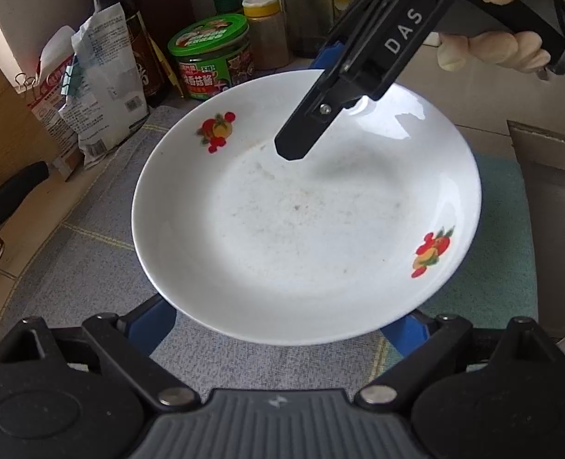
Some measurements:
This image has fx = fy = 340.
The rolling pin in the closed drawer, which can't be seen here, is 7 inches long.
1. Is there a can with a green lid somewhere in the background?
Yes, a can with a green lid stands behind the dish.
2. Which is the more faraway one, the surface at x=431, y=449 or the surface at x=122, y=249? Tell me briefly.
Probably the surface at x=122, y=249.
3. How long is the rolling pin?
The rolling pin is 7 inches long.
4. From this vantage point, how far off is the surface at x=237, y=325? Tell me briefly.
It's about 124 mm away.
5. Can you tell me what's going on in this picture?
A black gripper holds up a shiny white dish with small painted decorations above a grey cloth, with a can, jars and packets in the background.
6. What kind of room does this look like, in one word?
Kitchen
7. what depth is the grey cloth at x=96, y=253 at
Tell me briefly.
I'd estimate 280 mm.
